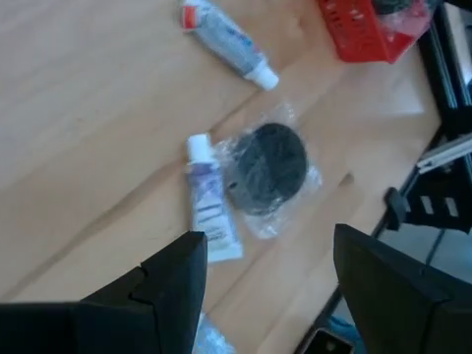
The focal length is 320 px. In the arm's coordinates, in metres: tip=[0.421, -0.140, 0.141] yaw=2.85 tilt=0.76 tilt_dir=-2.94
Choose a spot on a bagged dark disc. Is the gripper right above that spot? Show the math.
Bagged dark disc: at (266, 166)
Going straight down, the gripper lands at: (121, 206)
Error right in the image ≈ 0.123 m
Error up in the image ≈ 0.029 m
Image right, in the arm's axes = (cos(yaw), sin(yaw)) = (cos(2.85), sin(2.85)) = (-0.958, 0.287)
Image up, in the arm's axes = (-sin(yaw), cos(yaw)) = (-0.287, -0.958)
Move = error right × image right + error up × image up = 0.123 × (-0.958, 0.287) + 0.029 × (-0.287, -0.958) = (-0.126, 0.008) m
Goal = tip + move = (0.421, -0.140) + (-0.126, 0.008) = (0.295, -0.132) m
Distance to move = √((-0.126)² + 0.008²) = 0.126 m
Lined up (within 0.02 m)? 0.126 ≥ 0.02, so no
